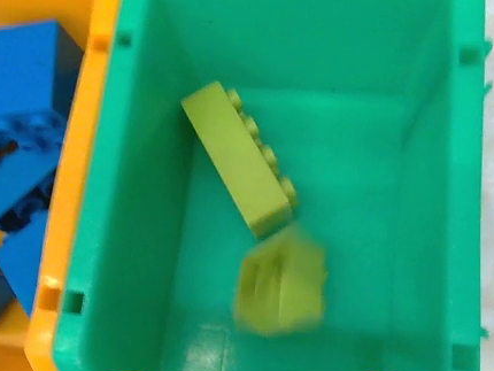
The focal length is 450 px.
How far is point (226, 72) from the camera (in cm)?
20.1
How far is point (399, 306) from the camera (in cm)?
17.8
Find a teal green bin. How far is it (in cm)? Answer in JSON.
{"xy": [354, 59], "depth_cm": 18.1}
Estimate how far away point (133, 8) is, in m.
0.155
